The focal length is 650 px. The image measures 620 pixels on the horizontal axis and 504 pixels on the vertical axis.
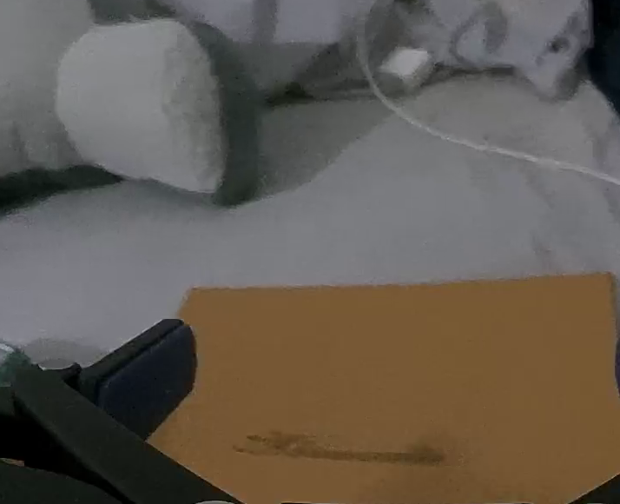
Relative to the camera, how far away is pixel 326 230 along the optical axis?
1.863ft

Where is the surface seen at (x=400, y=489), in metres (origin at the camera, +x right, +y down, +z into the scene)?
(0.039, 0.111, 0.289)

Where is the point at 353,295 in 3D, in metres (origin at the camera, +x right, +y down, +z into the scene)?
(0.027, 0.027, 0.408)

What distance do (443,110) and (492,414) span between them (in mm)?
462

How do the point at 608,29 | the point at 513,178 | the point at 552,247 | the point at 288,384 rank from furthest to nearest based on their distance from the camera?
the point at 608,29
the point at 513,178
the point at 552,247
the point at 288,384

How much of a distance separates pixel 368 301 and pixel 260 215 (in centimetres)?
24.6

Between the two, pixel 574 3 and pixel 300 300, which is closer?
pixel 300 300

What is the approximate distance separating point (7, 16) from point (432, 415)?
2.240ft

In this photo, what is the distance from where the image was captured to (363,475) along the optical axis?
0.989 feet

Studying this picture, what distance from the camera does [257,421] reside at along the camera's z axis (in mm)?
347

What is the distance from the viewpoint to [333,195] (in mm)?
613

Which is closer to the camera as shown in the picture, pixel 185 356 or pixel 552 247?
pixel 185 356

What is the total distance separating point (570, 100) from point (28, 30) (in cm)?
62.6

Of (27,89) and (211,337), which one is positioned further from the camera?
(27,89)

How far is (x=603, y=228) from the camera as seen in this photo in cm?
46.0

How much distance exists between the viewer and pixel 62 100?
2.215ft

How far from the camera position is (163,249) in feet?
2.012

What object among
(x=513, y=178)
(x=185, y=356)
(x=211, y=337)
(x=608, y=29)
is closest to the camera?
(x=185, y=356)

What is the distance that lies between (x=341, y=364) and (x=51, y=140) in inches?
19.67

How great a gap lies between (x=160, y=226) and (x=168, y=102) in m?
0.126

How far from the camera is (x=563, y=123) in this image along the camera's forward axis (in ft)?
1.995

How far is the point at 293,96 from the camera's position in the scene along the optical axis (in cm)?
81.1

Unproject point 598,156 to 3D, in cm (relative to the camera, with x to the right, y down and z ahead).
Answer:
(25.8, -8.2, 54.1)
